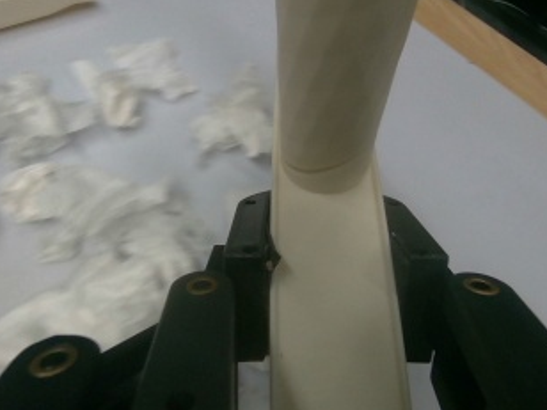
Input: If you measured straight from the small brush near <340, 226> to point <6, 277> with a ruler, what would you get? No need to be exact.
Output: 14 cm
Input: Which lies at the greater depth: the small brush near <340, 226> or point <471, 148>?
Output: point <471, 148>
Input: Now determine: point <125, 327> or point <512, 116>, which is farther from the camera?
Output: point <512, 116>
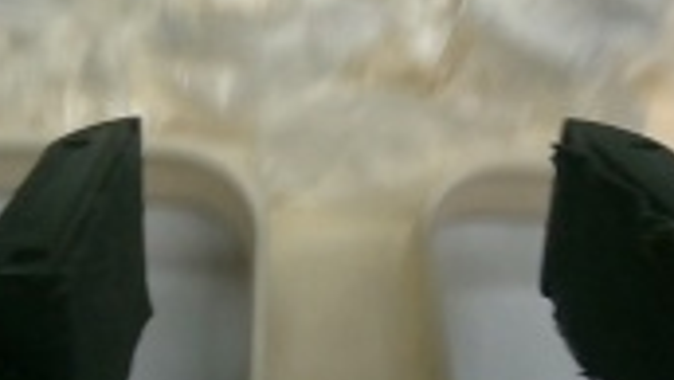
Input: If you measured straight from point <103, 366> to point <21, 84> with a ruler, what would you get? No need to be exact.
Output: 8 cm
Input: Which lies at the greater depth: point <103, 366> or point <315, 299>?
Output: point <315, 299>
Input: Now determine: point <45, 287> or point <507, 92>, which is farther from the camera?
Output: point <507, 92>
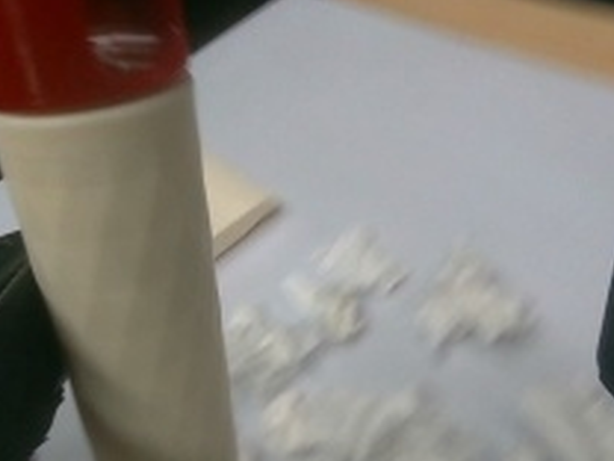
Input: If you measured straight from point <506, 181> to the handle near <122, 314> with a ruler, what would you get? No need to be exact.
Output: 33 cm
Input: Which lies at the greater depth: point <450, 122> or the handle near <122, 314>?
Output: point <450, 122>
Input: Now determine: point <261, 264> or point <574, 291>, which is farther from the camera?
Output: point <261, 264>
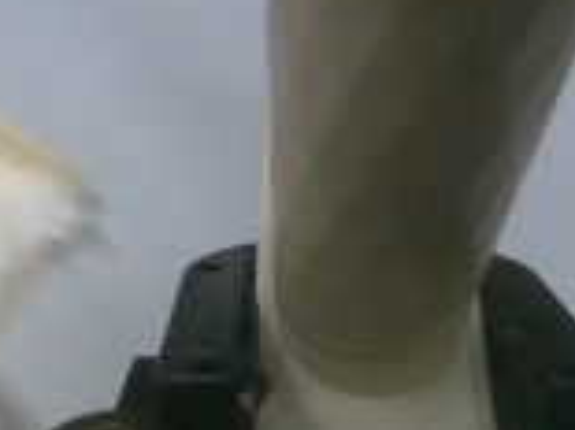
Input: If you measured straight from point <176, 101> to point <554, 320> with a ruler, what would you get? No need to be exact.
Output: 19 cm
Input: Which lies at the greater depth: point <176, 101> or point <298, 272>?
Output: point <176, 101>
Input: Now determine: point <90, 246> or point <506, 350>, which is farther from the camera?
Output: point <90, 246>
